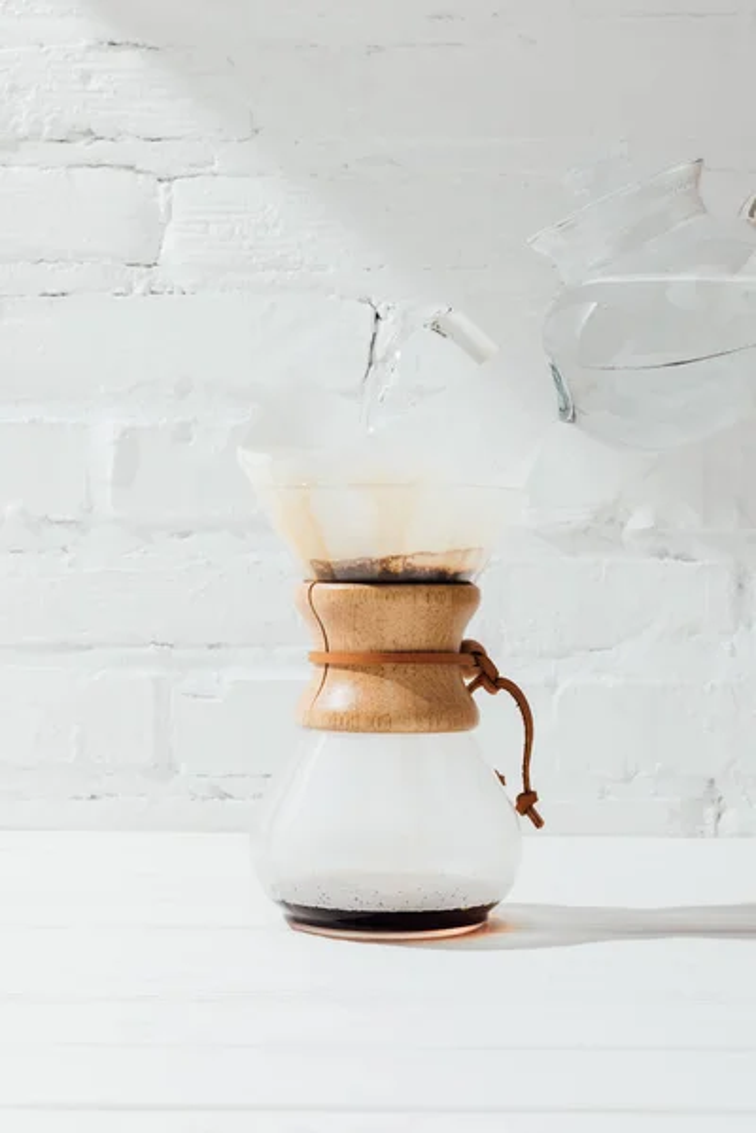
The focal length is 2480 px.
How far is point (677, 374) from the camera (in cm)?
116.4
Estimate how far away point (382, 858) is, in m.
1.024
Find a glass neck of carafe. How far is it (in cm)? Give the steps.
Location: (622, 221)
Edge pixels: (550, 259), (700, 178)
Span in pixels = √((700 − 550)² + (259 − 178)²) = 170 px
True span ≈ 8.0 cm
Distance = focal length × true span ÷ span in pixels = 2480 × 8.0 ÷ 170 = 116.7 cm
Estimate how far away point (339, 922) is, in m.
1.048
